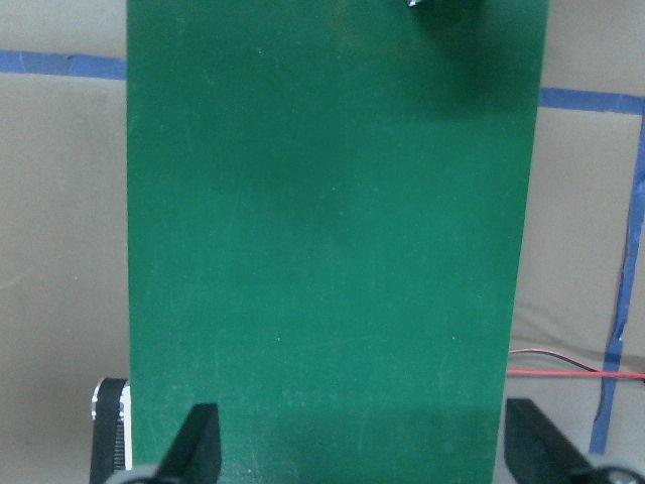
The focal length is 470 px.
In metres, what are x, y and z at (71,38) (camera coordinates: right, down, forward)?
(-0.123, -0.099, 0.227)

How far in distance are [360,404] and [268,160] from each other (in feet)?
0.34

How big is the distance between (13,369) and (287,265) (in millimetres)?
182

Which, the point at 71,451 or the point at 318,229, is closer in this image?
the point at 318,229

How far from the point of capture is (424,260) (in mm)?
179

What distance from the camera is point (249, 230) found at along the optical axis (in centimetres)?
17.5

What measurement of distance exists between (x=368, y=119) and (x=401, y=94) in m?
0.01

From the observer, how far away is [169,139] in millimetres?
168

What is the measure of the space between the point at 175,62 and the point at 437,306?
131 millimetres

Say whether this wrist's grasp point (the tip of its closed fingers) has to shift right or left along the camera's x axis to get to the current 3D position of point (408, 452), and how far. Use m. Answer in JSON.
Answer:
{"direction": "right", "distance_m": 0.023}

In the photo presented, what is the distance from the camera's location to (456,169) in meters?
0.17

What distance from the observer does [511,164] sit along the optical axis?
0.570 ft

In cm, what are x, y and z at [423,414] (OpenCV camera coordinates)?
(4.0, 7.0, 19.0)

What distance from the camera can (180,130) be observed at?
167 mm

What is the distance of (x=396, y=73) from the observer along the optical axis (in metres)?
0.17

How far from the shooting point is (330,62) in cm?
16.7

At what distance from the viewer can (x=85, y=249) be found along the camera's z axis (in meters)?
0.24

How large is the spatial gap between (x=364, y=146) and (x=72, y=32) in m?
0.16

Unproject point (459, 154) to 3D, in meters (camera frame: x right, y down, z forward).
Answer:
(0.050, -0.032, 0.173)

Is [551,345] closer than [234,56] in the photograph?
No

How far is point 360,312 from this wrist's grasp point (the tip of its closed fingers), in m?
0.04

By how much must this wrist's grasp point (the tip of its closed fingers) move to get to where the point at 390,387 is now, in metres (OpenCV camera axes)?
(0.015, 0.001, 0.028)

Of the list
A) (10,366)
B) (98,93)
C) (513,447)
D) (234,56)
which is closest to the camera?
(513,447)

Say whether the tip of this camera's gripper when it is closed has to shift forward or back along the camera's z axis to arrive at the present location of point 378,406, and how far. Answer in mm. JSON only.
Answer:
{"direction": "forward", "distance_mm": 29}

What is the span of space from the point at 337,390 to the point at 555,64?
197 mm

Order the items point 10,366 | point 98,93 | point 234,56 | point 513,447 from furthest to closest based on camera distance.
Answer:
1. point 10,366
2. point 98,93
3. point 234,56
4. point 513,447

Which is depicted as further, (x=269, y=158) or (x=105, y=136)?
(x=105, y=136)
